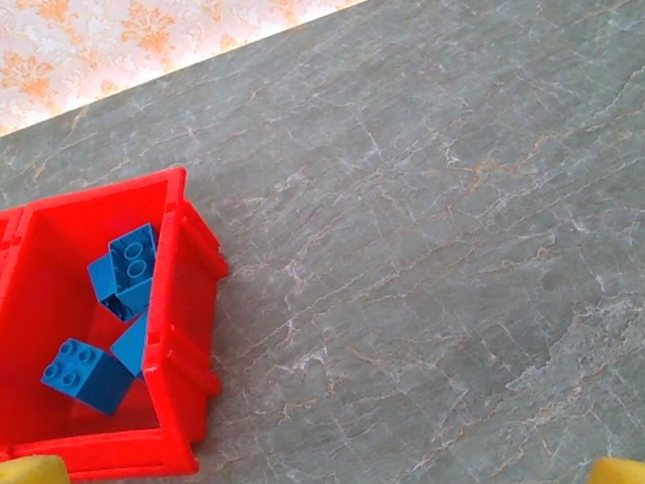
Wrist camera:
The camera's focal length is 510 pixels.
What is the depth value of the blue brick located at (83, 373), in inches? Around 12.2 inches.
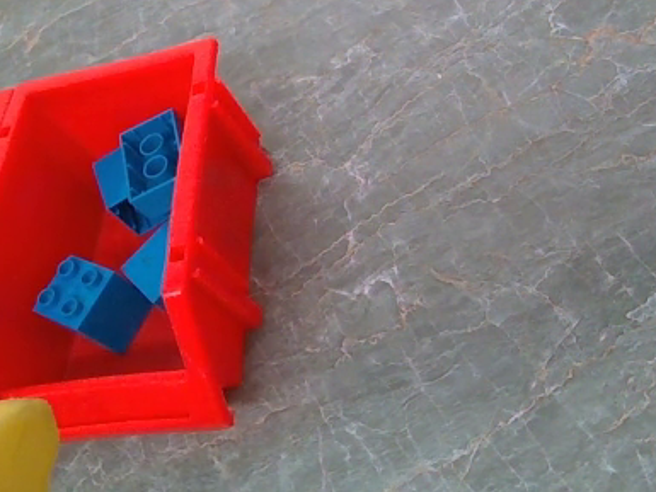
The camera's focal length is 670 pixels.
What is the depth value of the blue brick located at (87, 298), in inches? Around 12.4 inches.
